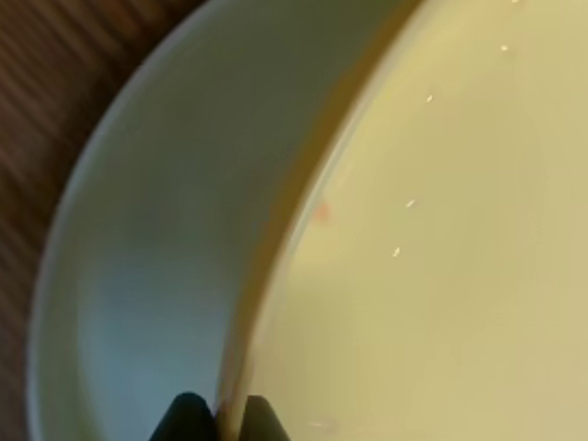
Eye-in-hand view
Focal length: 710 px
**Question:** The spot at (118, 137) is how far from the camera?
**Answer:** 14.8 centimeters.

**Question:** Say the depth of the spot at (228, 287).
**Answer:** 15.4 centimeters.

**Question:** Please report the distance between the lens and the spot at (192, 66).
**Answer:** 15.0 centimeters.

**Question:** how far away is the spot at (474, 120) from the camera in this shot
**Answer:** 11.2 centimeters.

**Question:** how far past the spot at (441, 174) is the spot at (1, 220), depth-wise
**Answer:** 3.1 centimeters.

**Question:** Along the viewing direction, how far away is the spot at (265, 155)?
**Answer:** 15.3 centimeters.

